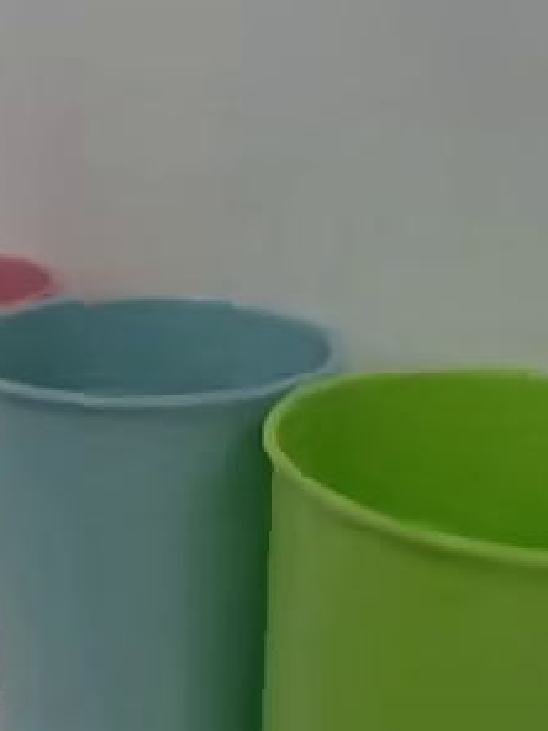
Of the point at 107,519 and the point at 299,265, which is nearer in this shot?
the point at 107,519

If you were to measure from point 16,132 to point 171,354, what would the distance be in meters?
0.169

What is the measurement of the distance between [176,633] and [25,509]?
7.5cm

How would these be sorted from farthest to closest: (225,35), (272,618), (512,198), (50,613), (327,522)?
(225,35), (512,198), (50,613), (272,618), (327,522)

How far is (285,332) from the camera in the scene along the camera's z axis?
0.460 m

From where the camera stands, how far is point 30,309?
1.497 ft

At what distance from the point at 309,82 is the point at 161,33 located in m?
0.085

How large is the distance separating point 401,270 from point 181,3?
162 mm

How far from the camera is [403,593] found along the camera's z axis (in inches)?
9.99

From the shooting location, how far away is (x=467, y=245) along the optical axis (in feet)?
1.394

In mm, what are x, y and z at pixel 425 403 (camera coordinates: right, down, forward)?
(58, 16, 382)

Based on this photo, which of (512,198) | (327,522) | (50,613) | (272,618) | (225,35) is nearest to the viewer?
(327,522)

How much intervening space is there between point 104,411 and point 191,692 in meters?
0.127

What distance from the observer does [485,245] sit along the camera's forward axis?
42.1 cm

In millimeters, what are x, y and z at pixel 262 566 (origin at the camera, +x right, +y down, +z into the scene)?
(-4, 79, 377)

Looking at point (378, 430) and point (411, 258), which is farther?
point (411, 258)

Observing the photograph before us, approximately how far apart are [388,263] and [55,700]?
0.238 m

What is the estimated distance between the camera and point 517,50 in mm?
399

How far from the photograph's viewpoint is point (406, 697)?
26.3 centimetres

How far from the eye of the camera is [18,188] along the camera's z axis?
0.566m

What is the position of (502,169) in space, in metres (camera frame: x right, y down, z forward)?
(0.089, -0.075, 0.410)

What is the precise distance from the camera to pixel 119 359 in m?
0.484

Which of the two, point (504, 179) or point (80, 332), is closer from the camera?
point (504, 179)
